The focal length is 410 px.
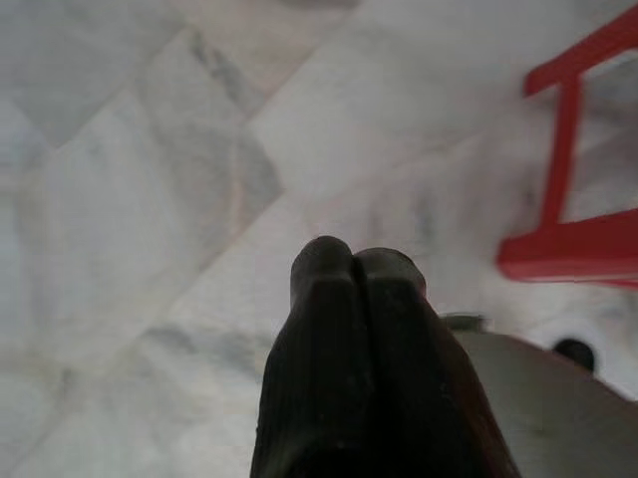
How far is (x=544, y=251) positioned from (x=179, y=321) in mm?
540

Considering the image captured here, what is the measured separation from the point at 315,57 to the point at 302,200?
0.237 m

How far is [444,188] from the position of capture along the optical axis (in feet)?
2.063

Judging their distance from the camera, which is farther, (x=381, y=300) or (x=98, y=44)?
(x=98, y=44)

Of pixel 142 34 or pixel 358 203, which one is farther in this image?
pixel 142 34

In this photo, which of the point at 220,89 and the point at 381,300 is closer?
the point at 381,300

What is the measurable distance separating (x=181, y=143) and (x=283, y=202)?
197mm

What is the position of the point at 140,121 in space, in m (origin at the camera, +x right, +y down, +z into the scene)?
(-0.311, -0.197, 0.683)

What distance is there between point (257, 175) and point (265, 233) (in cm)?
9.4

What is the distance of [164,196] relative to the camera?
2.172ft

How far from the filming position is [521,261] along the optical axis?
553 millimetres

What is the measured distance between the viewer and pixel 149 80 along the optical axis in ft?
2.264

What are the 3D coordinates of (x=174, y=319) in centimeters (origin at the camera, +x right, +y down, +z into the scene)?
(-23.9, 13.1, 64.9)

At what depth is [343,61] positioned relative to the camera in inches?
25.79

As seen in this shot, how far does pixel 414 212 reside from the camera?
63.1 cm

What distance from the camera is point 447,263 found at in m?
0.622

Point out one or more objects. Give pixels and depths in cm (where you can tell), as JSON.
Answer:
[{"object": "marble floor", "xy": [151, 149], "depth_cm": 67.2}, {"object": "red stool", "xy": [573, 250]}]

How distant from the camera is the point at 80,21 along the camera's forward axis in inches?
30.77
